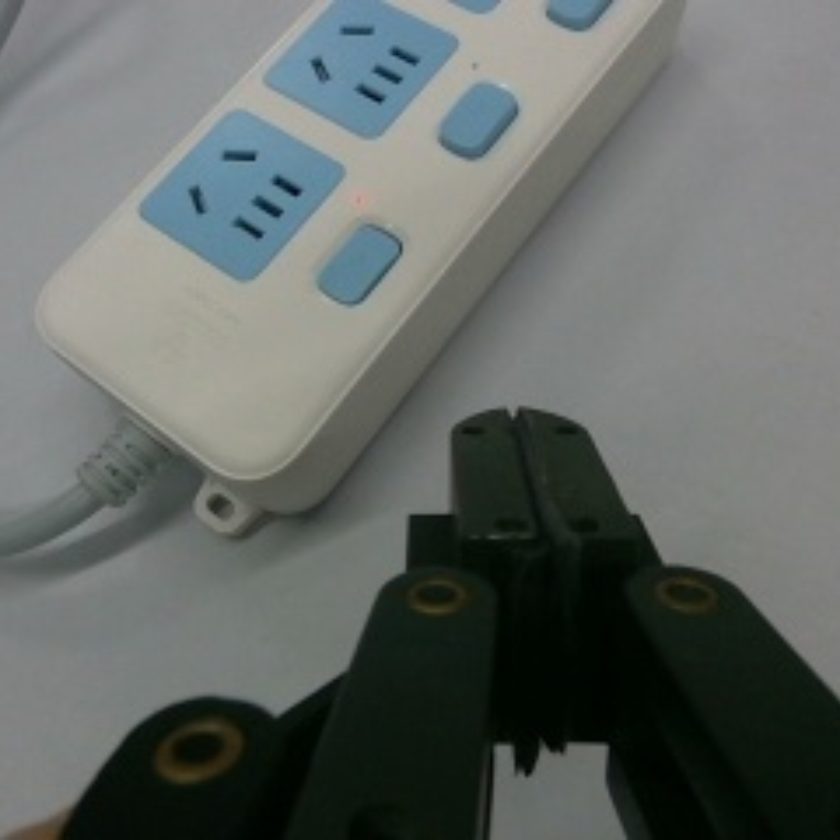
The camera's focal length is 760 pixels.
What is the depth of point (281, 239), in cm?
15.8
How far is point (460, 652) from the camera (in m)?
0.064
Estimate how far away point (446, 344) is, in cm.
17.9
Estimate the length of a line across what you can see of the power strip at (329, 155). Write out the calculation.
Physical size ≈ 7.5 cm
Edges: (245, 77), (478, 294)
Apparent size = √((478 − 245)² + (294 − 77)²) = 318 px
